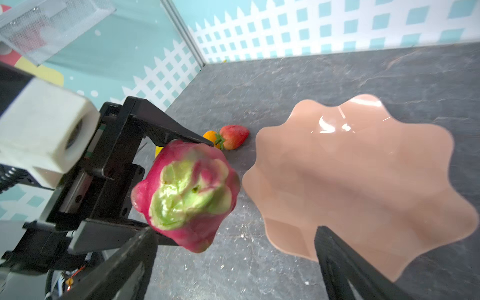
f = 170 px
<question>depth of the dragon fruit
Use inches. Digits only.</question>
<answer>4.6</answer>
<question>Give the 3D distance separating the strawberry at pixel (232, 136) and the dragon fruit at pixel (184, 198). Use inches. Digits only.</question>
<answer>11.2</answer>
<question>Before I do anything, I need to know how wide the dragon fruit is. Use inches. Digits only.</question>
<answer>2.7</answer>
